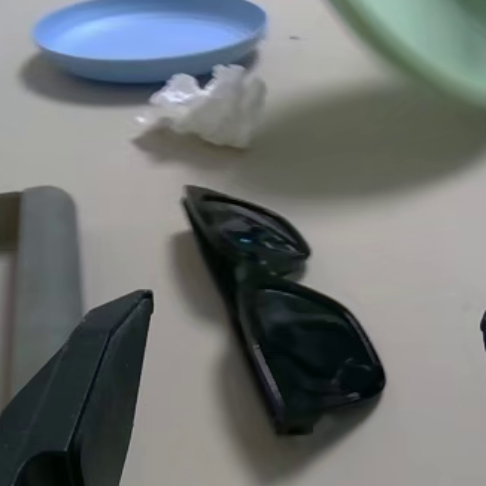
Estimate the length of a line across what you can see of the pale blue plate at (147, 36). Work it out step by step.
Physical size ~ 18.3 cm
Edges: (38, 45), (264, 28)
Apparent size = sqrt((264 - 38)**2 + (45 - 28)**2) = 227 px
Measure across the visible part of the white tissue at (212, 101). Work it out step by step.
Physical size ~ 6.3 cm
Edges: (162, 88), (260, 114)
Apparent size = sqrt((260 - 162)**2 + (114 - 88)**2) = 101 px
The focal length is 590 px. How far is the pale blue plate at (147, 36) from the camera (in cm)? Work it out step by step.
Distance = focal length * physical size / apparent size = 590 * 18.3 / 227 = 47.6 cm
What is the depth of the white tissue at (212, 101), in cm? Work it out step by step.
Distance = focal length * physical size / apparent size = 590 * 6.3 / 101 = 36.8 cm
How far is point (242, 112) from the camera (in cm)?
35.2
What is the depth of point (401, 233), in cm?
29.8
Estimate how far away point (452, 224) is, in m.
0.303
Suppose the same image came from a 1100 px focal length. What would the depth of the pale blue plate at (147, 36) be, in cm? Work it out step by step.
Distance = focal length * physical size / apparent size = 1100 * 18.3 / 227 = 88.7 cm
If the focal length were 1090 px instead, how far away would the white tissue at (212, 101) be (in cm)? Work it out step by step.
Distance = focal length * physical size / apparent size = 1090 * 6.3 / 101 = 68.0 cm
